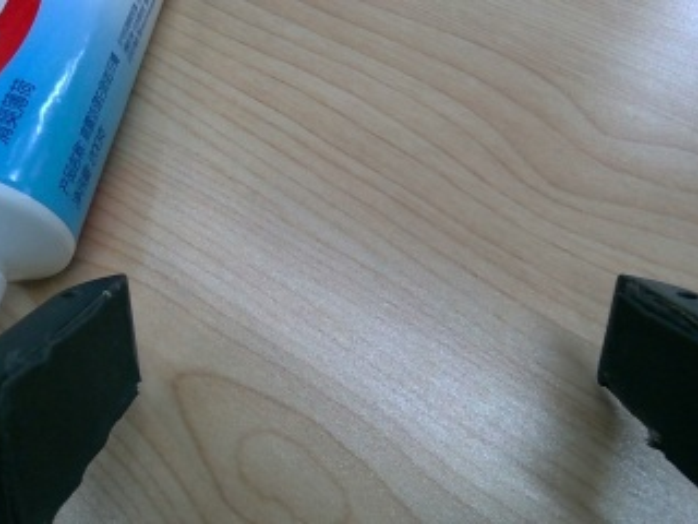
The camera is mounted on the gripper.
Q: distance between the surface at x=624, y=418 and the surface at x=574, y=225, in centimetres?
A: Approx. 4.6cm.
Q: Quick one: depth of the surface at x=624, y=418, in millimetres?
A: Approx. 99mm.
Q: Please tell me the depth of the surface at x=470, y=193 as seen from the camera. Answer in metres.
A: Approx. 0.126m.
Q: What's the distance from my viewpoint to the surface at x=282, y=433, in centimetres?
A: Approx. 9.7cm.
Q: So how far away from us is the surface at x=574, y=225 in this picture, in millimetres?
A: Approx. 121mm.
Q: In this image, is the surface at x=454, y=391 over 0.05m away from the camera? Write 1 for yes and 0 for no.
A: 1
